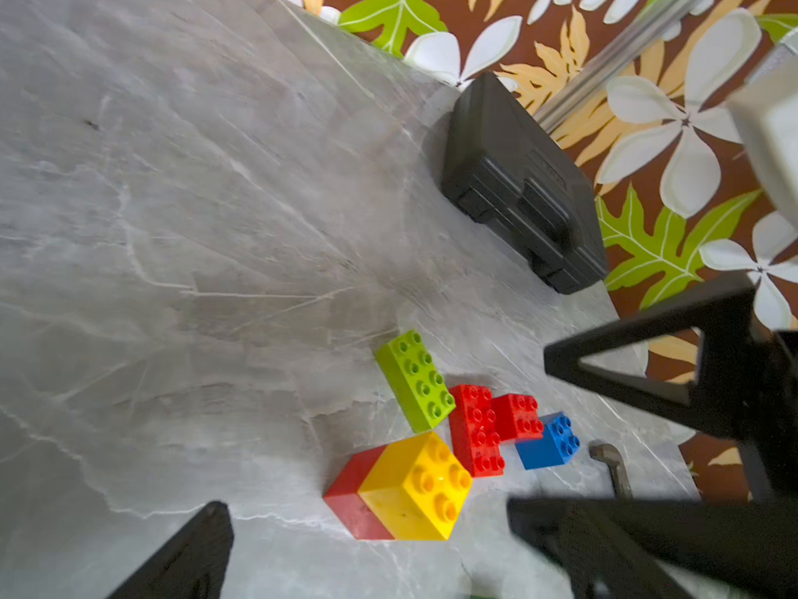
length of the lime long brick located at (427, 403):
2.5 in.
